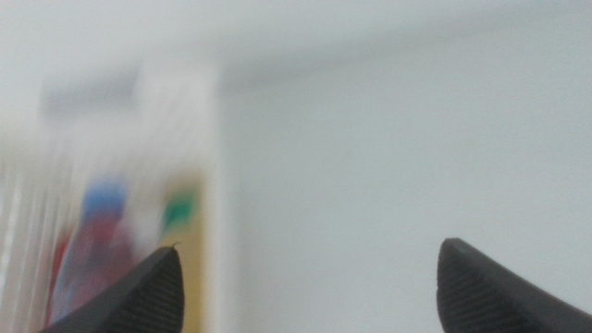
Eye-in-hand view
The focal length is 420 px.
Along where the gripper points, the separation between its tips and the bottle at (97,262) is 0.167 m.
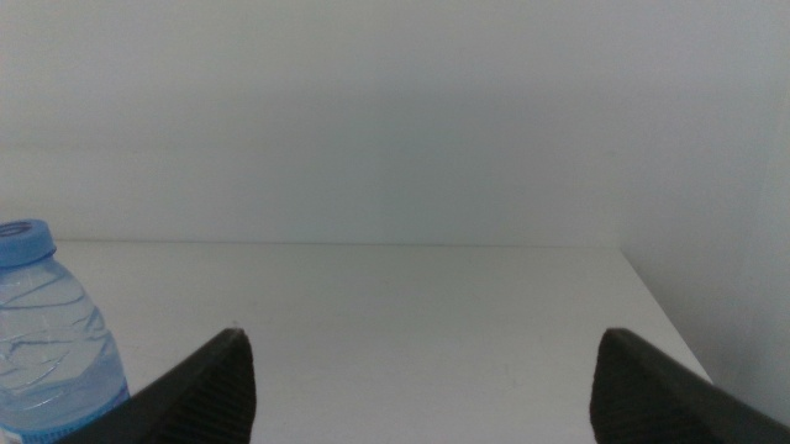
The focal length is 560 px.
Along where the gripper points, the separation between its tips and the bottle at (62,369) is 0.132 m.
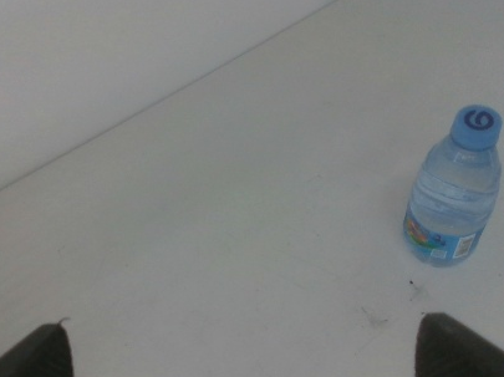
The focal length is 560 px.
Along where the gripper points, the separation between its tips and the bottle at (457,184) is 0.310 m.
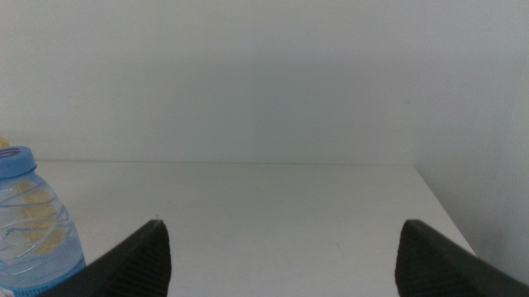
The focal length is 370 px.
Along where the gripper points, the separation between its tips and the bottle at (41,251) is 0.130 m.
